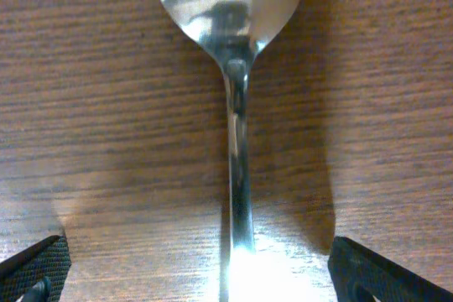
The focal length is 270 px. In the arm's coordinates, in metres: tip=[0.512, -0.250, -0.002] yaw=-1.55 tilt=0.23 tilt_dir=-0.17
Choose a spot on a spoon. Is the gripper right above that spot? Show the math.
Spoon: pixel (233, 26)
Going straight down, the gripper lands at: (195, 244)
Error right in the picture ≈ 0.010 m
Error up in the picture ≈ 0.072 m
Picture right, in the arm's axes = (cos(yaw), sin(yaw)) = (cos(-1.55), sin(-1.55)) = (0.021, -1.000)
Picture up, in the arm's axes = (-sin(yaw), cos(yaw)) = (1.000, 0.021)
Move = error right · picture right + error up · picture up = 0.010 · (0.021, -1.000) + 0.072 · (1.000, 0.021) = (0.072, -0.008) m
Goal = tip + move = (0.512, -0.250) + (0.072, -0.008) = (0.584, -0.258) m
Distance to move = √(0.072² + (-0.008)²) = 0.072 m
Lined up (within 0.02 m)? 0.072 ≥ 0.02, so no
